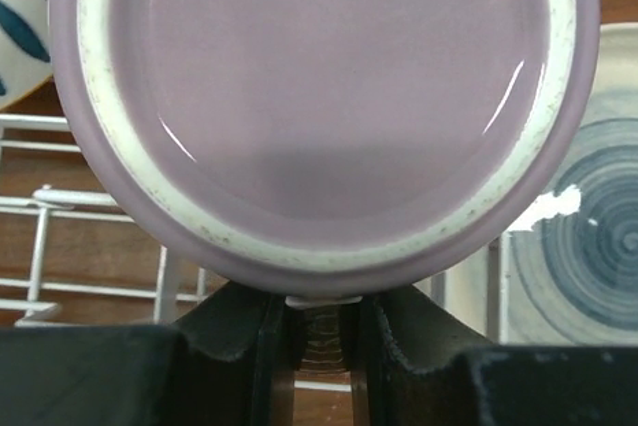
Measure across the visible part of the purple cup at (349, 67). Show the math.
True span ≈ 8.5 cm
Edge pixels: (55, 67), (594, 67)
Span in pixels = 594 − 55 = 539 px
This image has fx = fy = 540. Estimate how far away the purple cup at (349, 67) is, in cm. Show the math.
Distance from the camera = focal length × true span ÷ span in pixels = 540 × 8.5 ÷ 539 = 8.5 cm
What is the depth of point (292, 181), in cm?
8.4
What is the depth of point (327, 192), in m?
0.084
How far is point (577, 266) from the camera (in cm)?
22.7
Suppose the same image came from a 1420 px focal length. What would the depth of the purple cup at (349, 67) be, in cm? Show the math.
Distance from the camera = focal length × true span ÷ span in pixels = 1420 × 8.5 ÷ 539 = 22.4 cm
